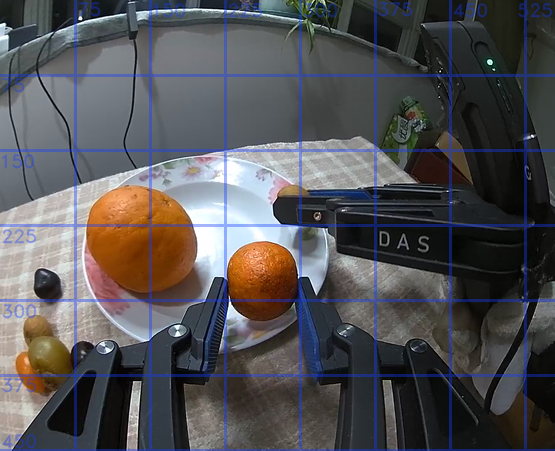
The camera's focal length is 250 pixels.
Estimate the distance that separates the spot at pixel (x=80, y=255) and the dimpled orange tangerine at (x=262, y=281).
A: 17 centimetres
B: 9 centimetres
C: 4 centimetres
A
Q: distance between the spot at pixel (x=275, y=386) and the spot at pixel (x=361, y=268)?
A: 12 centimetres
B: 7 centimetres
A
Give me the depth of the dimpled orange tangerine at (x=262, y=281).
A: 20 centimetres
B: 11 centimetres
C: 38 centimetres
B
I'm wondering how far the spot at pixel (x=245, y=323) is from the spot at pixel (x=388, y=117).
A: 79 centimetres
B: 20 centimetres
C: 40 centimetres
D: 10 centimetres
A
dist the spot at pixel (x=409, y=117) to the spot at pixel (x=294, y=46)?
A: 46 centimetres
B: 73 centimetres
A
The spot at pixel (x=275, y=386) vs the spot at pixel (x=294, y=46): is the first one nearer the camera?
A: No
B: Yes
B
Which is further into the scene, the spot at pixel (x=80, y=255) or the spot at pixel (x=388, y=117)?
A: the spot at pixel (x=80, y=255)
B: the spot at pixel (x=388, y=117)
B
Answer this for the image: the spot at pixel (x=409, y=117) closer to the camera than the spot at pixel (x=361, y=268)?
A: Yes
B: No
B
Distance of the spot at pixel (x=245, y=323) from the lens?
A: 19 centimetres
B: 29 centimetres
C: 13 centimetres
C
